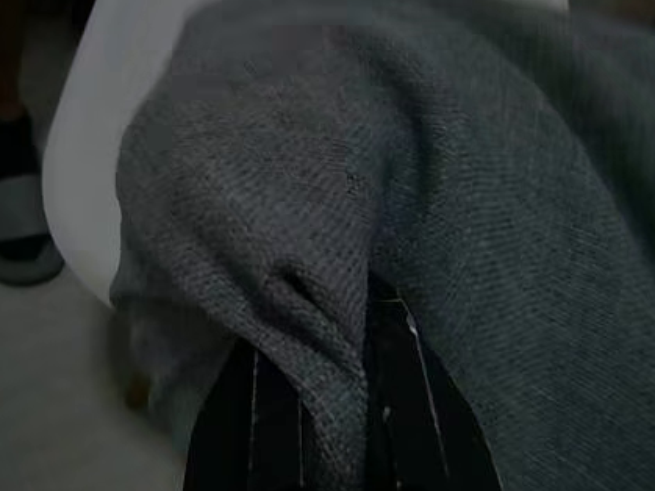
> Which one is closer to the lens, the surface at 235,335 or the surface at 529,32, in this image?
surface at 235,335
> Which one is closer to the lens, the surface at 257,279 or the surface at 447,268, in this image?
surface at 257,279
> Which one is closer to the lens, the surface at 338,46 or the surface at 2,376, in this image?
surface at 338,46
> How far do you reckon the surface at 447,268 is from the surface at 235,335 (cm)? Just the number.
3.5
